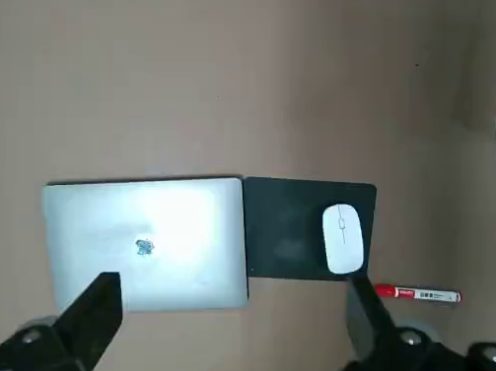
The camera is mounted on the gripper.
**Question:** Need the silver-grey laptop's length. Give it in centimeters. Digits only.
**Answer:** 30.4

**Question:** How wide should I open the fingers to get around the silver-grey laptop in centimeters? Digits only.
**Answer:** 20.8

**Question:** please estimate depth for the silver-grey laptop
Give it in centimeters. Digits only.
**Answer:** 58.9

